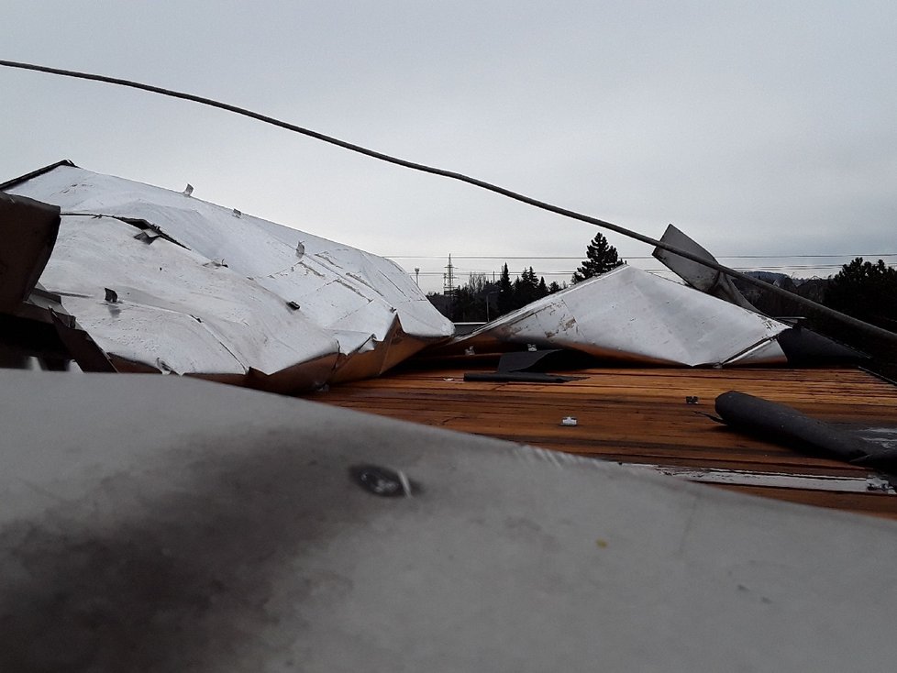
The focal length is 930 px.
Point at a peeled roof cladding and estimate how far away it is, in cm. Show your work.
Position in the image: (221, 282)
Edge pixels: (12, 191), (445, 337)
Apparent size = sqrt((445 - 12)^2 + (337 - 191)^2) = 457 px
Physical size ≈ 236.9 cm
Distance from the camera = focal length * physical size / apparent size = 930 * 236.9 / 457 = 482.1 cm
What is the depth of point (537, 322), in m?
6.406
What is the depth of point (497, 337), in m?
6.518
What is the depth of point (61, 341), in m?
2.945
